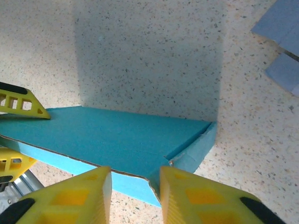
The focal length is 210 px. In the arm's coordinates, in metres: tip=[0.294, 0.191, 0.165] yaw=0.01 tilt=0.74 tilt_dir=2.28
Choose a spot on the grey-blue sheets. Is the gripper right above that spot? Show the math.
Grey-blue sheets: pixel (284, 38)
Going straight down, the gripper lands at: (145, 171)
Gap right in the picture ≈ 0.075 m
Gap up in the picture ≈ 0.096 m
Picture right, in the arm's axes = (cos(yaw), sin(yaw)) = (cos(0.01), sin(0.01)) = (1.000, 0.010)
Picture up, in the arm's axes = (-sin(yaw), cos(yaw)) = (-0.010, 1.000)
Move = gap right × picture right + gap up × picture up = 0.075 × (1.000, 0.010) + 0.096 × (-0.010, 1.000) = (0.074, 0.097) m
Goal = tip + move = (0.294, 0.191) + (0.074, 0.097) = (0.368, 0.288) m
Length of the move = √(0.074² + 0.097²) = 0.122 m
Lined up (within 0.02 m)? 0.122 ≥ 0.02, so no
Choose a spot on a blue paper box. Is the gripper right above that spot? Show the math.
Blue paper box: pixel (100, 135)
Going straight down, the gripper lands at: (145, 171)
Gap right in the picture ≈ -0.065 m
Gap up in the picture ≈ 0.013 m
Picture right, in the arm's axes = (cos(yaw), sin(yaw)) = (cos(0.01), sin(0.01)) = (1.000, 0.010)
Picture up, in the arm's axes = (-sin(yaw), cos(yaw)) = (-0.010, 1.000)
Move = gap right × picture right + gap up × picture up = -0.065 × (1.000, 0.010) + 0.013 × (-0.010, 1.000) = (-0.065, 0.012) m
Goal = tip + move = (0.294, 0.191) + (-0.065, 0.012) = (0.229, 0.203) m
Length of the move = √((-0.065)² + 0.012²) = 0.066 m
Lined up (within 0.02 m)? 0.066 ≥ 0.02, so no
